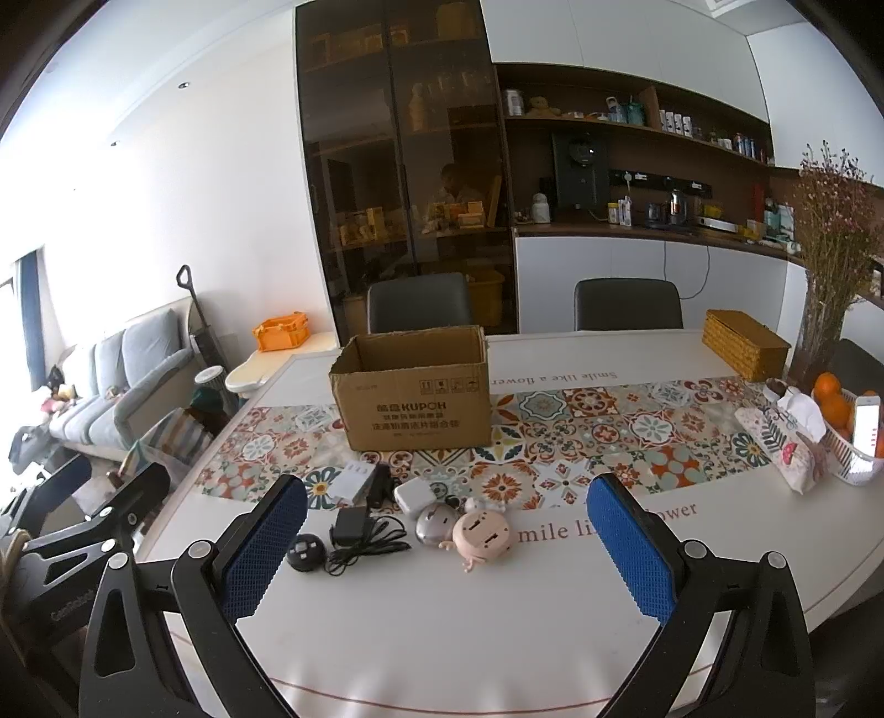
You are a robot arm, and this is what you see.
check: width of the cardboard box @ [406, 390] < 0.13 m? Return a boolean.
Answer:
false
Estimate how far the cardboard box @ [406, 390] lies from the silver round gadget @ [437, 519] in the physical scene. Round it. Tell me briefly.
Answer:
0.19 m
